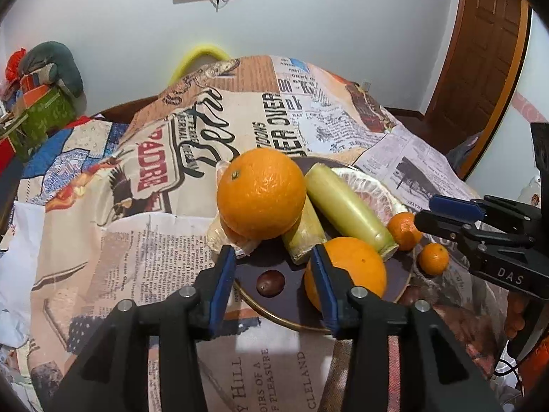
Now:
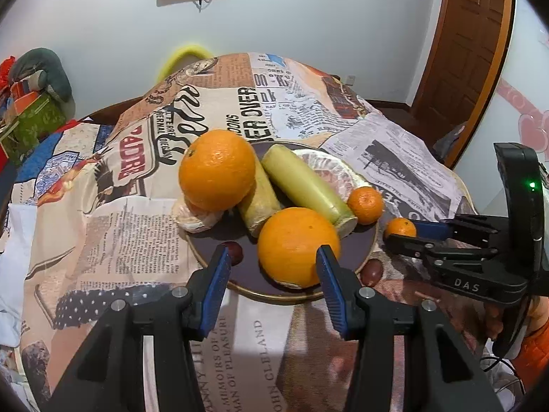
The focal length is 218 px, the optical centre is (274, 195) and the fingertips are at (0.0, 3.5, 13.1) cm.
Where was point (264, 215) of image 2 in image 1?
[312, 245]
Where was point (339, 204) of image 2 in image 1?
[383, 231]
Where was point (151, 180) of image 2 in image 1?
[177, 195]
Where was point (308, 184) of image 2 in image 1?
[352, 209]
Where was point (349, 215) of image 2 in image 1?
[393, 243]
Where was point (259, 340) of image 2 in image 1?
[302, 371]
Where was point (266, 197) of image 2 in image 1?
[311, 224]
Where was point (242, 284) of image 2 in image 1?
[285, 317]
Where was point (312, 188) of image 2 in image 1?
[355, 213]
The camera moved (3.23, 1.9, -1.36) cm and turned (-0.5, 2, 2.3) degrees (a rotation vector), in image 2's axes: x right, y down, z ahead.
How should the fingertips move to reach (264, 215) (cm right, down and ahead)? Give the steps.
In image 1: (312, 245)
Lens distortion: small
With the camera's turn undone = (312, 245) rotated by (0.5, -2, -2.3) degrees = (306, 241)
Parallax in x = 306 − 264 = 42 px
Pixels from centre = 306 − 274 = 32 px
Depth = (focal length × move right − pixels from centre × move ahead) ÷ parallax = (218 × 3.23 − 32 × (-1.36)) ÷ 42 = (704.14 − (-43.52)) ÷ 42 = 747.66 ÷ 42 = 17.8 cm
Right of the camera = (x − centre x) × depth ÷ focal length = (264 − 274) × 17.8 ÷ 218 = -0.8 cm
Down from the camera = (y − centre y) × depth ÷ focal length = (215 − 195) × 17.8 ÷ 218 = 1.6 cm
From the fingertips = (right, down, depth) − fingertips = (-0.8, 1.6, 17.8) − (0.0, 3.5, 13.1) = (-0.8, -1.9, 4.7) cm
Between the fingers? no
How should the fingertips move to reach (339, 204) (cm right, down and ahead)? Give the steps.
In image 1: (383, 231)
Lens distortion: too large to triangulate
Estimated depth ≈ 18.8 cm
Right of the camera = (x − centre x) × depth ÷ focal length = (339 − 274) × 18.8 ÷ 218 = 5.6 cm
Down from the camera = (y − centre y) × depth ÷ focal length = (204 − 195) × 18.8 ÷ 218 = 0.8 cm
From the fingertips = (right, down, depth) − fingertips = (5.6, 0.8, 18.8) − (0.0, 3.5, 13.1) = (5.6, -2.7, 5.7) cm
Between the fingers? no
